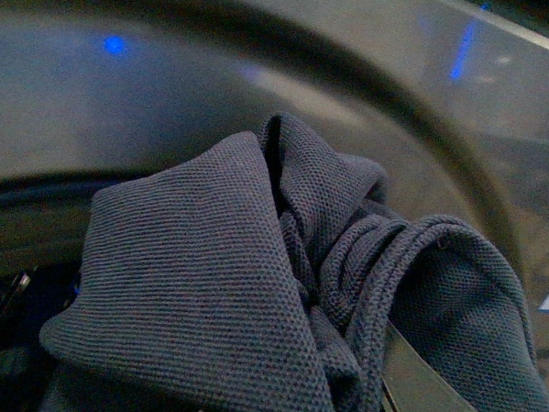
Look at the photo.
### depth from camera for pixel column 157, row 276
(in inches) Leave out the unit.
3.0

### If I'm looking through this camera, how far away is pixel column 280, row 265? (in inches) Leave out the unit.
2.6

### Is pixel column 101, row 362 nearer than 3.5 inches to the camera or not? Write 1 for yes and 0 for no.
1

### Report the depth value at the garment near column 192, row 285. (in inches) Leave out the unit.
2.8

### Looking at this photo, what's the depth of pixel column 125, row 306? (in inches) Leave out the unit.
3.0

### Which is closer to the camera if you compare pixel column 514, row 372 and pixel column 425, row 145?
pixel column 514, row 372

